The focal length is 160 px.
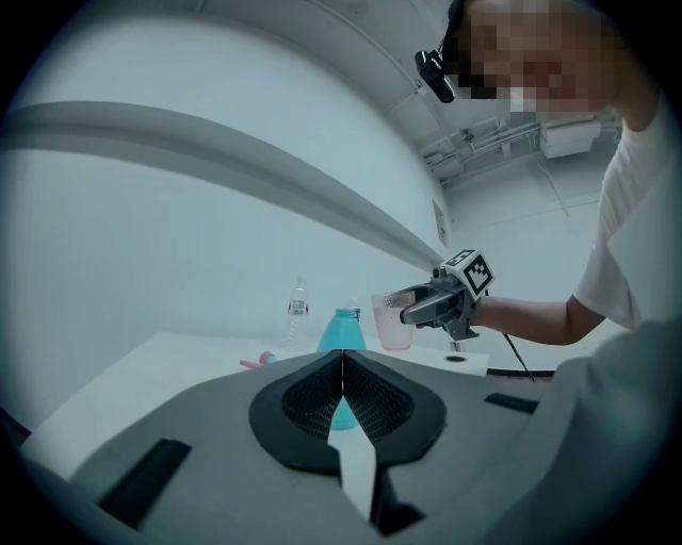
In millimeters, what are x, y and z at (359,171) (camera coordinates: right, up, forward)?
(102, 581, 838)

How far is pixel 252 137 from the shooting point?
1.507 ft

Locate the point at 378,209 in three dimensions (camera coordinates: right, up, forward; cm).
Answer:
(22.0, 37.9, 91.2)

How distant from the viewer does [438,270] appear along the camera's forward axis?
289 millimetres

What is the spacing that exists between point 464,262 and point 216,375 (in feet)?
1.536

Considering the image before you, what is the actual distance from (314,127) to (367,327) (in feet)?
3.812

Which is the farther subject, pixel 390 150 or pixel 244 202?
pixel 390 150

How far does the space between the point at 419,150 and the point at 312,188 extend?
2055 mm

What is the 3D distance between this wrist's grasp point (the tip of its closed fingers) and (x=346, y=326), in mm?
77

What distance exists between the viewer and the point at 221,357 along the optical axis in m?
0.292

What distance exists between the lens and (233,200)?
21.40 inches

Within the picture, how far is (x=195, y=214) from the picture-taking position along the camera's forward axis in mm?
447

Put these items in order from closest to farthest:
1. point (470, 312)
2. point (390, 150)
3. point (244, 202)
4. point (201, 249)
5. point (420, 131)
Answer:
1. point (470, 312)
2. point (201, 249)
3. point (244, 202)
4. point (390, 150)
5. point (420, 131)

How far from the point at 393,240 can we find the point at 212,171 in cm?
122.4

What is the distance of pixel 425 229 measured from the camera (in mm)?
1389

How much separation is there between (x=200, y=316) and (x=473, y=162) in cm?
346.0

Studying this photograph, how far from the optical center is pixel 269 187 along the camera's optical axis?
644mm

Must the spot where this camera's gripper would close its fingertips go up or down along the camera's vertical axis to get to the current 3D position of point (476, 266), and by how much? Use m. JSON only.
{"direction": "up", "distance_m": 0.063}

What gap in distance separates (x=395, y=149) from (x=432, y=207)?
0.779m

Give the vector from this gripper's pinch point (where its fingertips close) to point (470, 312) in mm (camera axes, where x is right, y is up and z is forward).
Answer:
(208, -14, 115)

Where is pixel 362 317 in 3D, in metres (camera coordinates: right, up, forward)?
(0.123, -0.269, 0.926)

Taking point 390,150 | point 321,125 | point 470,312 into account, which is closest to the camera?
point 470,312

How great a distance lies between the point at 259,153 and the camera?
53.6 cm

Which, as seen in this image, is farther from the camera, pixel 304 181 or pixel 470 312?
pixel 304 181

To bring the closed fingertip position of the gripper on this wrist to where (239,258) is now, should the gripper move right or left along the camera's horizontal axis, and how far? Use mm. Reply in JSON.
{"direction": "left", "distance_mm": 393}

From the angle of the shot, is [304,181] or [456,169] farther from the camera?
[456,169]

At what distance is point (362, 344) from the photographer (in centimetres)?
18.6
